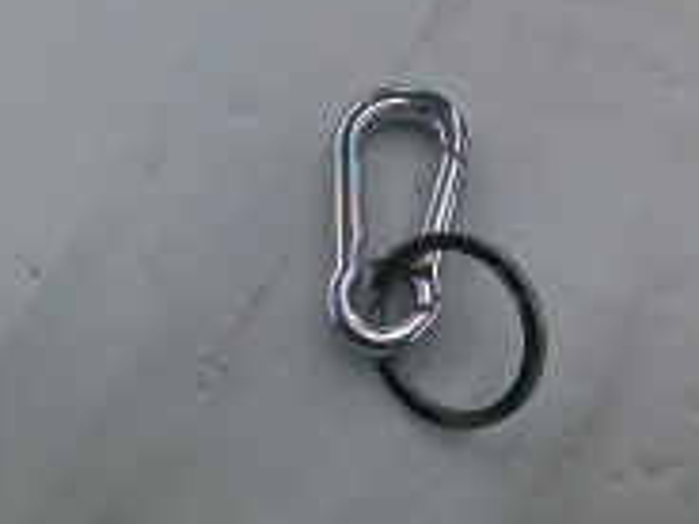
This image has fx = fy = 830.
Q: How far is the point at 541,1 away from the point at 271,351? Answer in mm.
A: Close to 83 mm.
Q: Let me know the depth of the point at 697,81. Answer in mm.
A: Somewhere near 150 mm.
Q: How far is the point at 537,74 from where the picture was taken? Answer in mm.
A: I'd say 153 mm.
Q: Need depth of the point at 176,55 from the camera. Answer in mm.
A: Depth: 160 mm.
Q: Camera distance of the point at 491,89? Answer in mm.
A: Somewhere near 153 mm.
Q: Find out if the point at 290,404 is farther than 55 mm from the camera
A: yes
